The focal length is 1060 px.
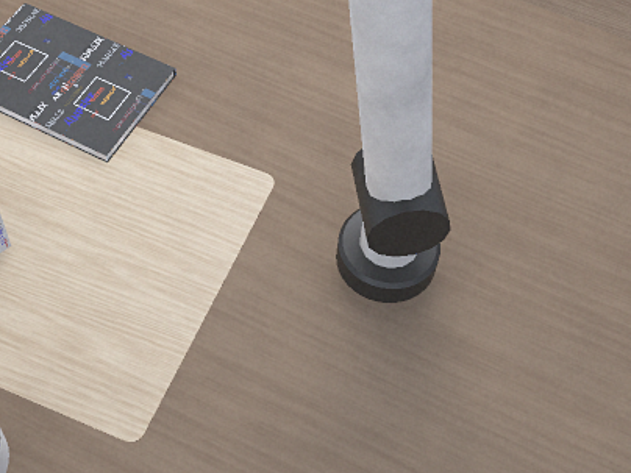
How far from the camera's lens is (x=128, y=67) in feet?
3.753

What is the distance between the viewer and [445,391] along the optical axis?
3.201 feet

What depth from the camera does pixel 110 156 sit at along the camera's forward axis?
1.093 meters

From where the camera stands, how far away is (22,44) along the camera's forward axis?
3.786ft

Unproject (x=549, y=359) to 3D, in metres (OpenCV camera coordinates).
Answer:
(0.216, 0.114, 0.999)

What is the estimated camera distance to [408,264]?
39.56 inches

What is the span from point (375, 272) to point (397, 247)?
5.8 cm

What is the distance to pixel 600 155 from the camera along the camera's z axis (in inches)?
44.56

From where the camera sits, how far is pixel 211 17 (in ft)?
3.964

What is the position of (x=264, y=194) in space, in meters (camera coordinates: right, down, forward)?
(-0.052, -0.043, 1.080)

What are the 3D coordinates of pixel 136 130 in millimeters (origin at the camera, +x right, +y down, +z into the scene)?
(-189, -112, 1115)

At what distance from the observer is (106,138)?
109.1 centimetres

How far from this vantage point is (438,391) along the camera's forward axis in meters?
0.975
